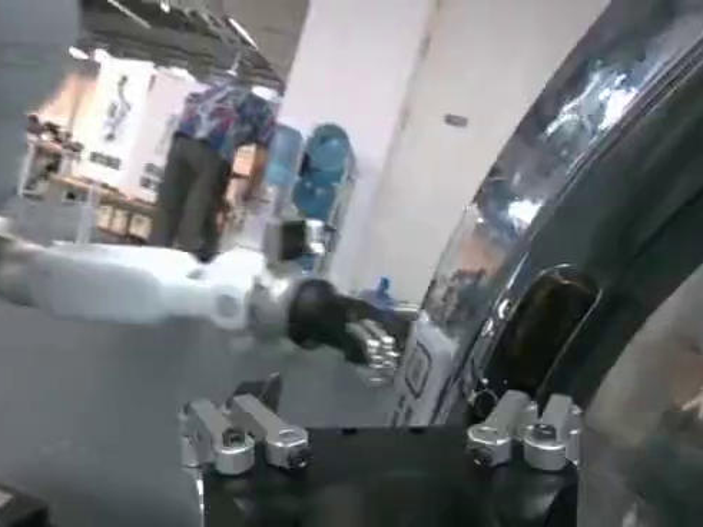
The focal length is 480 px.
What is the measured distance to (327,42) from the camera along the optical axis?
2300mm

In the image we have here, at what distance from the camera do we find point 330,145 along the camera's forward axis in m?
2.16

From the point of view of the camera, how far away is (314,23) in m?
2.32

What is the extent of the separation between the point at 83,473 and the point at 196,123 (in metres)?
1.40

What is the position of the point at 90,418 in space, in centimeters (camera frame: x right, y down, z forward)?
(-65.5, 39.0, 117.6)

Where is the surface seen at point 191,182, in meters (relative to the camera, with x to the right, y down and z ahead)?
(-0.669, -0.336, 1.983)

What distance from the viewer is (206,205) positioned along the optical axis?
2.02 meters

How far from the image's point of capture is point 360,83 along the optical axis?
225.5cm

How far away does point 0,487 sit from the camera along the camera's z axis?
81.2 centimetres

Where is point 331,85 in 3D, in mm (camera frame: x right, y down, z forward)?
(-97, -853, 2291)

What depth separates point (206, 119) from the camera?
1942 mm

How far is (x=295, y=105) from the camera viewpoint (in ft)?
7.68

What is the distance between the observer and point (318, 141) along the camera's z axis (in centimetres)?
217.3

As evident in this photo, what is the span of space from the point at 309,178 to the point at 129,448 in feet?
4.64
